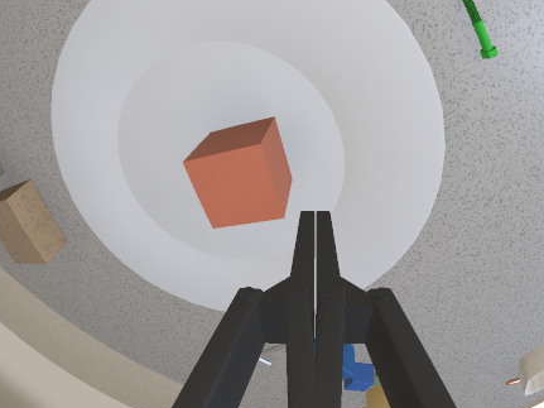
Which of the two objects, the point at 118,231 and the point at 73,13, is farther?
the point at 118,231

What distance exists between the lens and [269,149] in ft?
0.453

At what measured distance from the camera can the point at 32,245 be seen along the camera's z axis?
221 mm

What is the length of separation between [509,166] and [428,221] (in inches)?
2.67

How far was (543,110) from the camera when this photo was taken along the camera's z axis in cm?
12.4

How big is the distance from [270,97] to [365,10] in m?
0.066

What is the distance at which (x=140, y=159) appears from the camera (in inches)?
7.37

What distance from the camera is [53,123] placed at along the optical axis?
0.169m

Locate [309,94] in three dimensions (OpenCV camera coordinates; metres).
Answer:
(0.019, -0.057, 0.148)

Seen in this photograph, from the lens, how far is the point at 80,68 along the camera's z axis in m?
0.148

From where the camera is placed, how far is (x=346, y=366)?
9.66 inches

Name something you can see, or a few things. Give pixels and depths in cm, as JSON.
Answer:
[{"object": "bolt", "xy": [476, 22], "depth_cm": 10.6}, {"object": "block", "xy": [361, 378], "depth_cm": 28.2}, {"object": "cube", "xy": [241, 174], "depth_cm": 13.5}, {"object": "plate", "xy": [235, 70], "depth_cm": 14.7}, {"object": "hex key", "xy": [269, 351], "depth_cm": 29.6}, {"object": "box", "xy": [24, 224], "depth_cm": 21.1}]

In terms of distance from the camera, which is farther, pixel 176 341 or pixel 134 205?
pixel 176 341

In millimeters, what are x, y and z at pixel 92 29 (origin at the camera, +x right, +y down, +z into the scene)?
(-107, -97, 133)

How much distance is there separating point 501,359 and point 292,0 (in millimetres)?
460

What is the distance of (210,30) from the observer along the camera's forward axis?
135 millimetres

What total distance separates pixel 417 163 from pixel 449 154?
0.093ft
